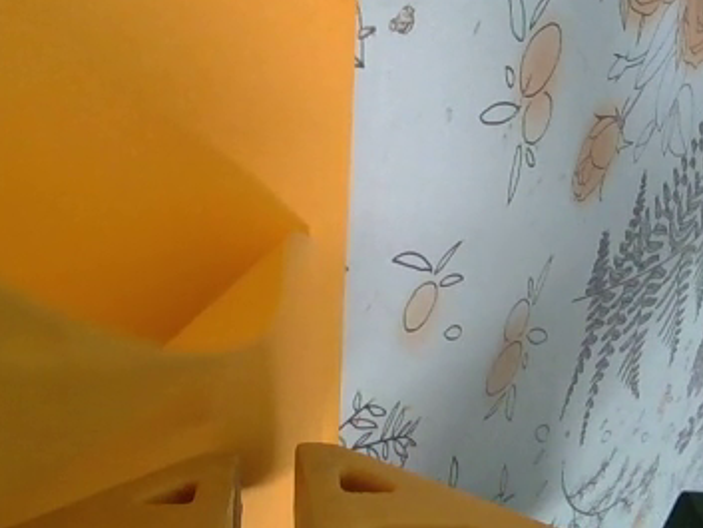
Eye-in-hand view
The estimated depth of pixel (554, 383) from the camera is 7 in.
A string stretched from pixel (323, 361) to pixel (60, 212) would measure 2 in.
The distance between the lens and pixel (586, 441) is 9 in.
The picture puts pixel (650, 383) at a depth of 10 in.
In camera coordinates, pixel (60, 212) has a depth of 3 in.
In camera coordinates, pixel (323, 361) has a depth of 4 in.
